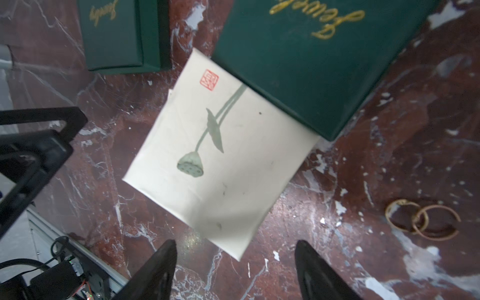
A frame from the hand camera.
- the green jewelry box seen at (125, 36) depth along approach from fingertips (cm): 9.8
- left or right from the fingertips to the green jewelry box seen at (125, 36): left
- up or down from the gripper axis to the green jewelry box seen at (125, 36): up
